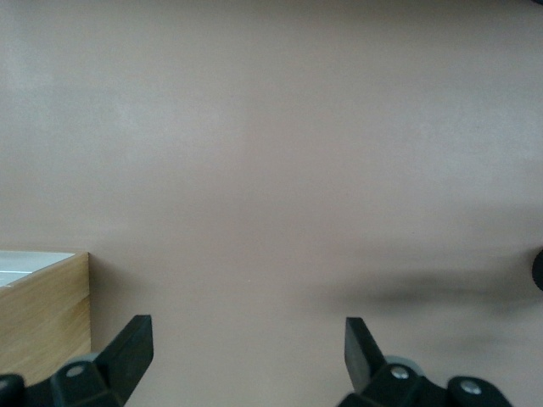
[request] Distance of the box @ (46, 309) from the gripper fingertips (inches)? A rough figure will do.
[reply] around 17 in
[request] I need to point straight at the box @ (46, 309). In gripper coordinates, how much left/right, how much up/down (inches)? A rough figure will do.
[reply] 12 in to the left, 5 in down
